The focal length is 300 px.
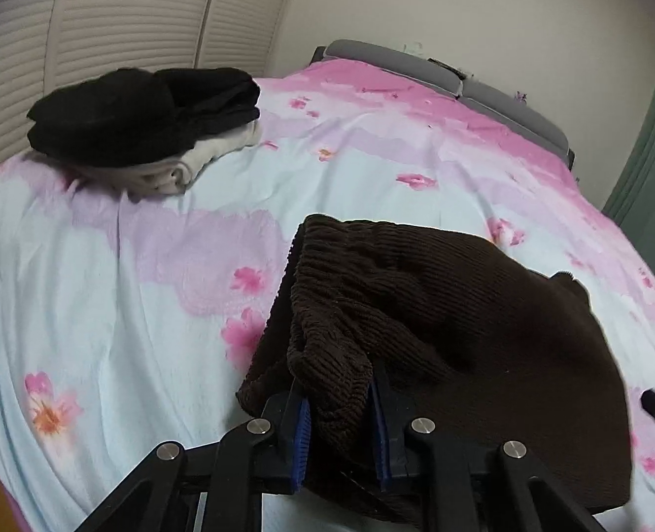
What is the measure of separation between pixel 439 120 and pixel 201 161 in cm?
102.1

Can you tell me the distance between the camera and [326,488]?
0.096 metres

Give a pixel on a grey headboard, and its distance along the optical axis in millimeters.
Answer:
[466,77], 1622 millimeters

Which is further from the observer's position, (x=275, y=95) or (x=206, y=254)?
(x=275, y=95)

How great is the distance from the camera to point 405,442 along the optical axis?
0.065 metres

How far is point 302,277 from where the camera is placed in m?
0.118

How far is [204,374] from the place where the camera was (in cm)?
15.6

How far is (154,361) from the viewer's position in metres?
0.154

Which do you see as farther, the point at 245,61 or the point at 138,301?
the point at 245,61

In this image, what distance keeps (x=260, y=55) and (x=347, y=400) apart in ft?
7.901

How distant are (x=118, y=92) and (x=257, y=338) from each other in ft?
1.000

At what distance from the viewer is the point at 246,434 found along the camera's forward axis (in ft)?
0.220

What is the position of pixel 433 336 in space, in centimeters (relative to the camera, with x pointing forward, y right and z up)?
(11.8, 4.4, -2.9)

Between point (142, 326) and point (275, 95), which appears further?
point (275, 95)

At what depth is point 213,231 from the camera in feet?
0.895

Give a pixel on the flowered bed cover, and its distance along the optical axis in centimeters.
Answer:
(122, 278), 20.1 centimeters

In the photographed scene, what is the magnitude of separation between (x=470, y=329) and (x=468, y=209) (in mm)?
349

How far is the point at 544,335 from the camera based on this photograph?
4.94 inches

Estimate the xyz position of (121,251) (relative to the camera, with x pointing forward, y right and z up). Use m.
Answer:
(0.220, -0.179, 0.016)
